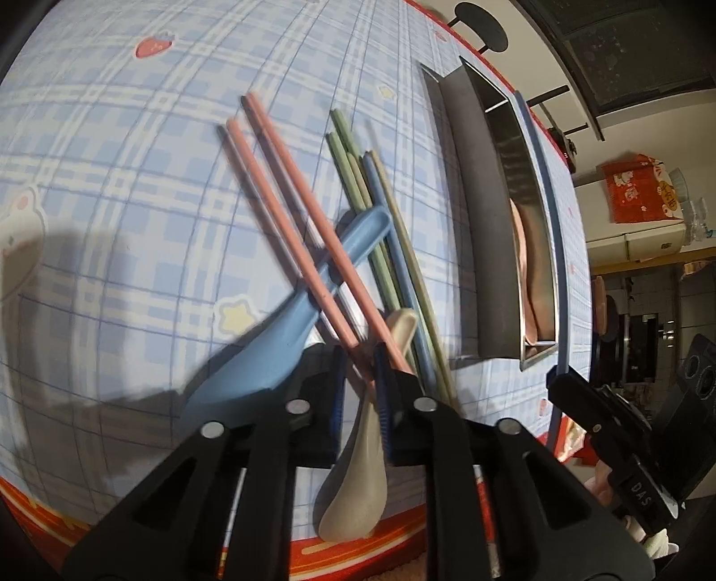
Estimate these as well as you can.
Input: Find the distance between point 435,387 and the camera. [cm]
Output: 15.1
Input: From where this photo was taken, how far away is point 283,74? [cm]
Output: 12.7
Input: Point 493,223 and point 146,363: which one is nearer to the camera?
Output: point 146,363
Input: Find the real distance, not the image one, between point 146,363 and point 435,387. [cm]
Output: 14.9
